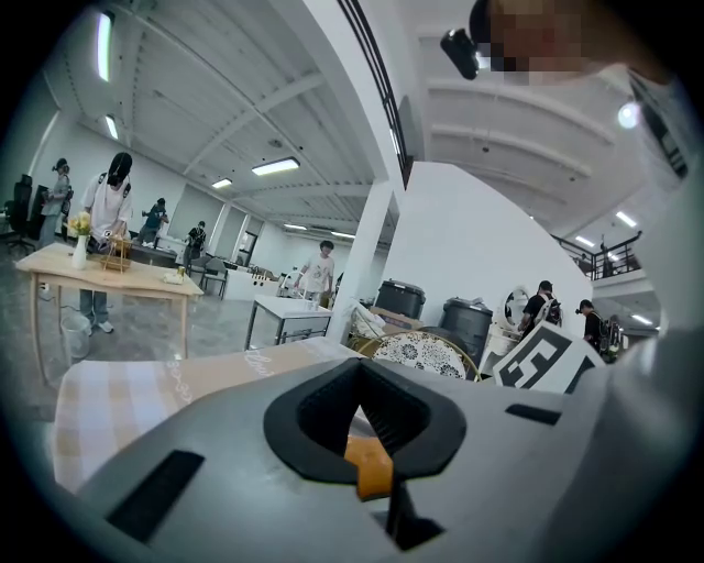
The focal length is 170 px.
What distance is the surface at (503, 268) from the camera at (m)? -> The camera is 2.068 meters from the surface at (503, 268).
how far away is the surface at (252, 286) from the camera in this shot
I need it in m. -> Its depth is about 3.597 meters.
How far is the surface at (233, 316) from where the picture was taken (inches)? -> The camera is 99.4 inches from the surface at (233, 316).
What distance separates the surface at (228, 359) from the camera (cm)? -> Approximately 25.3 centimeters.
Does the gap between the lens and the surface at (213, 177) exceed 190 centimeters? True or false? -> true
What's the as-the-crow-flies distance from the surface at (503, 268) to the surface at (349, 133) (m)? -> The distance is about 2.874 meters.
